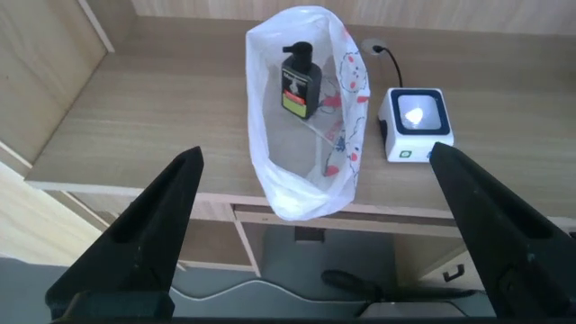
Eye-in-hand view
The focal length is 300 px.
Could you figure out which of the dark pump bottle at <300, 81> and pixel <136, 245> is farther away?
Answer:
the dark pump bottle at <300, 81>
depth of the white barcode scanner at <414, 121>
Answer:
approximately 447 millimeters
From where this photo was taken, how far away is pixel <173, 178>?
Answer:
approximately 108 millimeters
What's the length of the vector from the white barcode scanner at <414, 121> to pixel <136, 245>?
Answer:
approximately 444 millimeters
